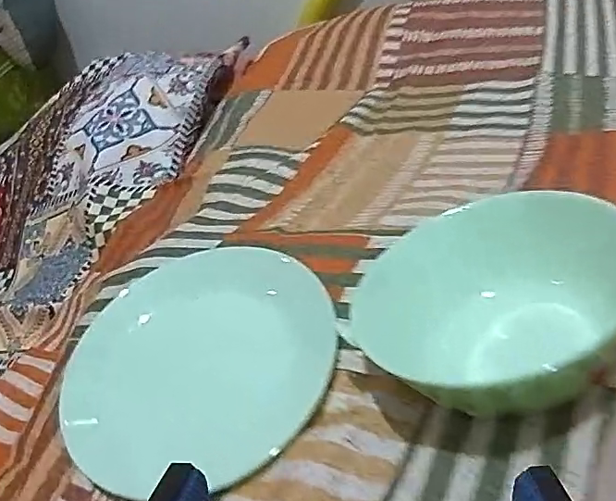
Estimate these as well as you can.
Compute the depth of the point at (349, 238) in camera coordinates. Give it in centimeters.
39 cm
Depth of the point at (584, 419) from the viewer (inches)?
9 in
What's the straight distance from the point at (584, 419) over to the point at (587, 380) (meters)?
0.02 m
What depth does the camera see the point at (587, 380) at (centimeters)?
22 cm
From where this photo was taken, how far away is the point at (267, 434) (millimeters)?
285 mm
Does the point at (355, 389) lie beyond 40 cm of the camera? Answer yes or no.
no
